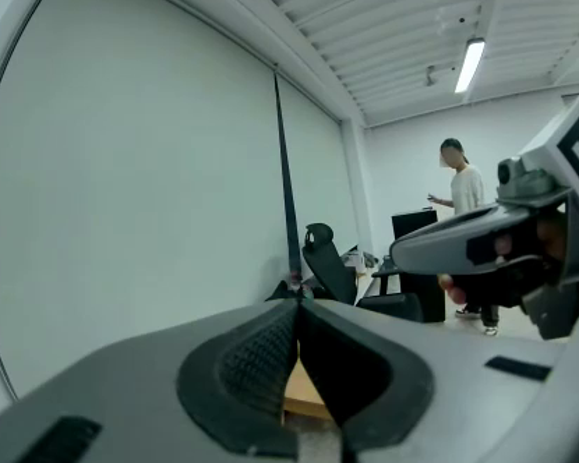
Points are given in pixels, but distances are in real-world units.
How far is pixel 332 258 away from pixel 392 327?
5.207ft

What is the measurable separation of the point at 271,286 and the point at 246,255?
342 millimetres

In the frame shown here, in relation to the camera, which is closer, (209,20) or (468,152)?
(209,20)

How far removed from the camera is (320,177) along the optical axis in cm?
229.9

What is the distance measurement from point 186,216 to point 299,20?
6.808ft

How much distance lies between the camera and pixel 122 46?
0.58 metres

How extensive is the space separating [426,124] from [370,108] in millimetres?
1195

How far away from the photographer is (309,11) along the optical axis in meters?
1.30

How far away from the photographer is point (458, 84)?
76.84 inches

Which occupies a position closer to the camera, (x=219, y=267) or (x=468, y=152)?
(x=219, y=267)

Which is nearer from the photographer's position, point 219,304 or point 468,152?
point 219,304

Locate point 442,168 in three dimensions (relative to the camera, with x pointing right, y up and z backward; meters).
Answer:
(2.926, 1.105, -3.318)

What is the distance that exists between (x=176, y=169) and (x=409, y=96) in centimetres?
407.7

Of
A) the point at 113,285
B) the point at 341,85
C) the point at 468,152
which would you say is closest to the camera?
the point at 113,285

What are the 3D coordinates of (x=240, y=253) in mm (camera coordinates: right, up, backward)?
(-296, -135, -1274)

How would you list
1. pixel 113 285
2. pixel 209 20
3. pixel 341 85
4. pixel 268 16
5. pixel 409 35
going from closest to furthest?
pixel 113 285 → pixel 209 20 → pixel 268 16 → pixel 409 35 → pixel 341 85

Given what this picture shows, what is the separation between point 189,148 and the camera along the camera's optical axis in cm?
97.0

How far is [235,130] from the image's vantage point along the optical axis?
125.2 cm

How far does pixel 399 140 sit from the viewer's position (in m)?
3.62

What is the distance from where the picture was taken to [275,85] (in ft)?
5.54

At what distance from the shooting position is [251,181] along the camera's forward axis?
1.39 metres

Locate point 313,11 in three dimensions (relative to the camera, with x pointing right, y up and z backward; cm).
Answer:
(22.3, 202.9, -130.2)

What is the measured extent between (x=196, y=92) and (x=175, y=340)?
1.32m
